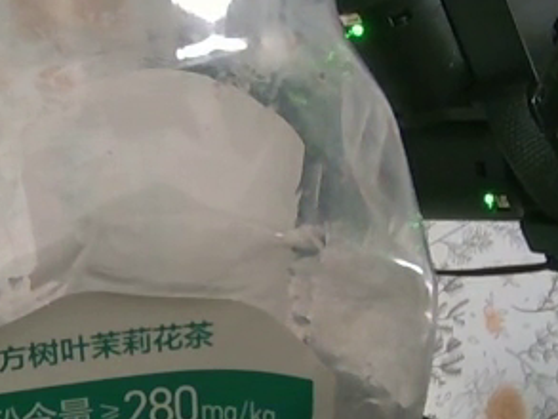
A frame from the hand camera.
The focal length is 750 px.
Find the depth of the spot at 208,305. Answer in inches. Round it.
3
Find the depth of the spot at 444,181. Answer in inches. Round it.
11
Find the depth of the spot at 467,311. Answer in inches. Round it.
22
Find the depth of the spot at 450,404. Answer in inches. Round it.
21
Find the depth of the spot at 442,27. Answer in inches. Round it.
9
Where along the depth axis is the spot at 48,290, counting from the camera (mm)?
65
